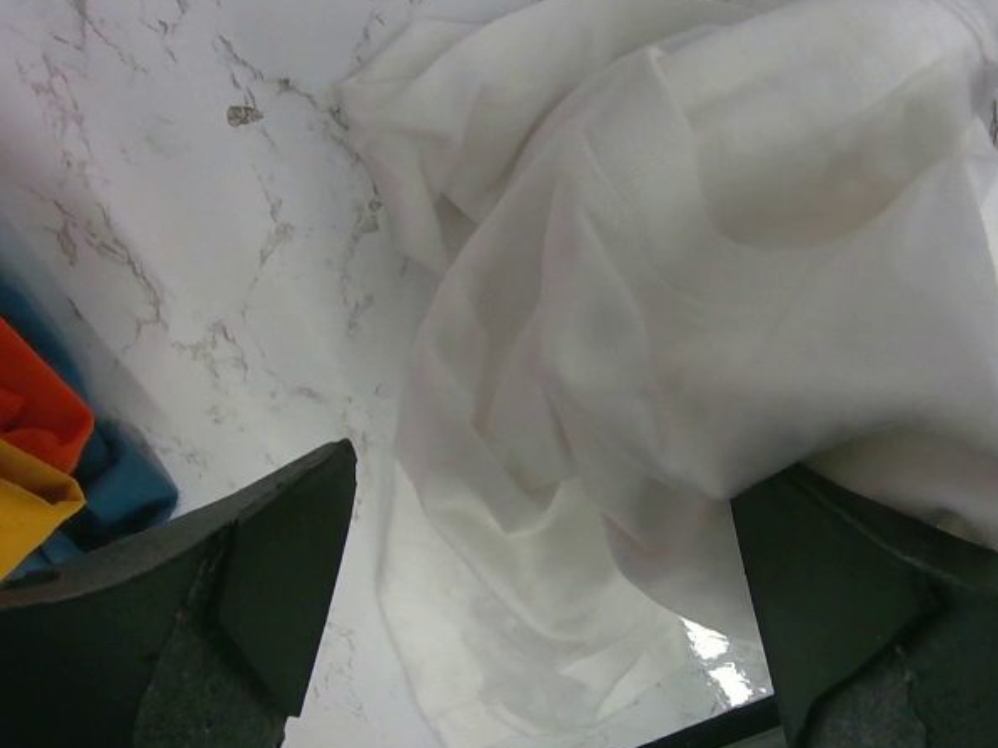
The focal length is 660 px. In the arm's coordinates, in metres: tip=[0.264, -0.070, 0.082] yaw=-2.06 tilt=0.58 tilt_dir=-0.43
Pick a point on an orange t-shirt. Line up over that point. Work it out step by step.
Orange t-shirt: pixel (32, 405)
Spot straight below the gripper: (549, 363)
Gap right in the picture: about -0.152 m
Gap up in the picture: about -0.005 m
Picture right, in the arm's axes = (cos(yaw), sin(yaw)) = (cos(-2.06), sin(-2.06)) = (-0.470, -0.883)
Picture up, in the arm's axes = (-sin(yaw), cos(yaw)) = (0.883, -0.470)
Move = gap right * picture right + gap up * picture up = -0.152 * (-0.470, -0.883) + (-0.005) * (0.883, -0.470) = (0.067, 0.137) m
Target = tip + move = (0.264, -0.070) + (0.067, 0.137) = (0.331, 0.067) m
Distance to move = sqrt(0.067^2 + 0.137^2) = 0.153 m
Lined up to begin with (within 0.02 m)? 0.153 >= 0.02, so no
